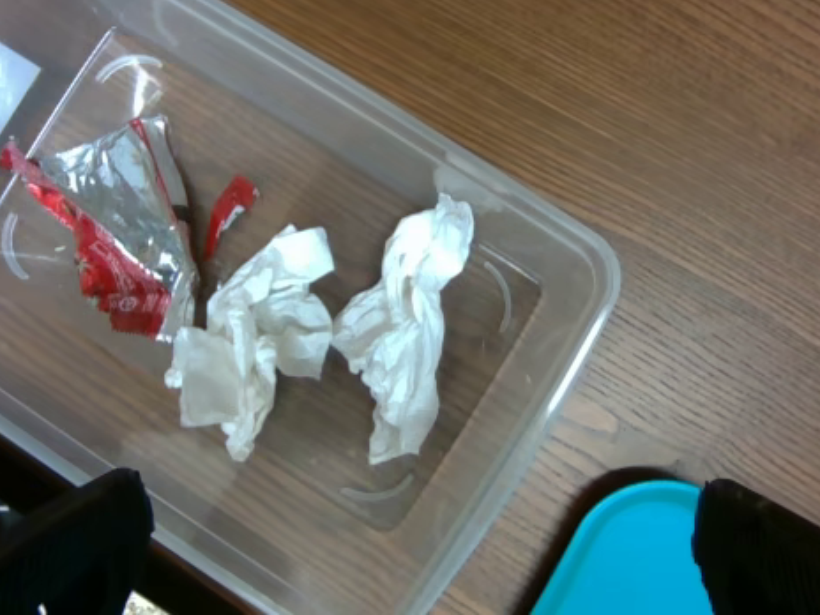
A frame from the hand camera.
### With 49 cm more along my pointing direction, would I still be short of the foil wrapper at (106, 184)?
Nope

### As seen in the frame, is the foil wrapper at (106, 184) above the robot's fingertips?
Yep.

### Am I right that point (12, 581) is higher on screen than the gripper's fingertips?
Nope.

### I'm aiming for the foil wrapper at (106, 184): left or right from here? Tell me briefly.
Left, no doubt.

